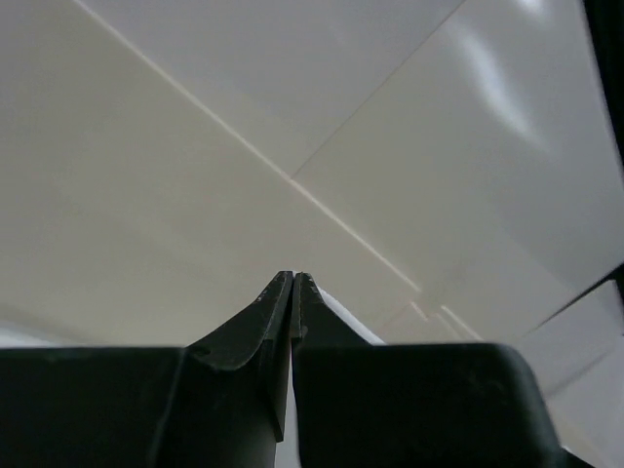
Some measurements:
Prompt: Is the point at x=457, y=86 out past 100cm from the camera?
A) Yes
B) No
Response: B

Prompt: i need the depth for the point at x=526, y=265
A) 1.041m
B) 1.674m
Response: A

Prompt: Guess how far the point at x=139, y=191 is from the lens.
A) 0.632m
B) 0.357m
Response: A

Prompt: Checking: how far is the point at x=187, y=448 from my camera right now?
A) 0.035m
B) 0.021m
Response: A

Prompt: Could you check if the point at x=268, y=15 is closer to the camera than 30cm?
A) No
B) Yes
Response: A

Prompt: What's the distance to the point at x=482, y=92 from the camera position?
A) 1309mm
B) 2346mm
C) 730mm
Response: C

